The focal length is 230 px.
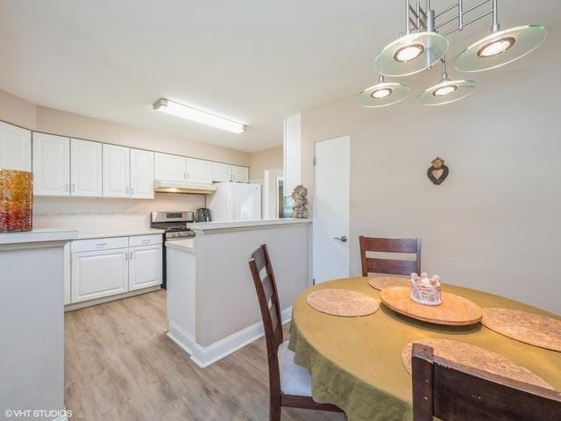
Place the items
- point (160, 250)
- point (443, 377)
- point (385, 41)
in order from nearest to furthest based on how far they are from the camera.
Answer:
point (443, 377) → point (385, 41) → point (160, 250)

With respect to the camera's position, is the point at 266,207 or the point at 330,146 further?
the point at 266,207

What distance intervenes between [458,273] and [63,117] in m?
4.67

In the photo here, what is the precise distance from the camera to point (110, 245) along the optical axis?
121 inches

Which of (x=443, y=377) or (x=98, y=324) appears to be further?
(x=98, y=324)

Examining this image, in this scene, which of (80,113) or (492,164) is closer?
(492,164)

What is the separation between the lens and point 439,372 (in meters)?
0.40

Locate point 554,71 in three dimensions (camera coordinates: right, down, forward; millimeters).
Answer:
(1814, -920, 1555)

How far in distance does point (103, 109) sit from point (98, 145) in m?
0.57

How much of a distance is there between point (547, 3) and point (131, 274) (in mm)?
4621

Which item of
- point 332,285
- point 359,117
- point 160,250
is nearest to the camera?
point 332,285

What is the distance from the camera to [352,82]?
2309 mm

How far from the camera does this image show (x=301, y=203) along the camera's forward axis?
9.22ft

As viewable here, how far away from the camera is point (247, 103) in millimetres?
2754

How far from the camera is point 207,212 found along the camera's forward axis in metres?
4.57

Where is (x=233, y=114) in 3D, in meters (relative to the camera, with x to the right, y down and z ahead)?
(-0.61, -1.25, 3.06)

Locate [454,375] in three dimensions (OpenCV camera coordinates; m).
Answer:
(0.29, 0.27, 0.39)

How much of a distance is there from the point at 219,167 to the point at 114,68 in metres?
2.56

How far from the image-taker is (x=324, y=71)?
2129mm

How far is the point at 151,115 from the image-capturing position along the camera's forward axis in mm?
3096

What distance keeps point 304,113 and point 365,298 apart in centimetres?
241

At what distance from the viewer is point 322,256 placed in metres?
2.78

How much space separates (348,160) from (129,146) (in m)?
3.18
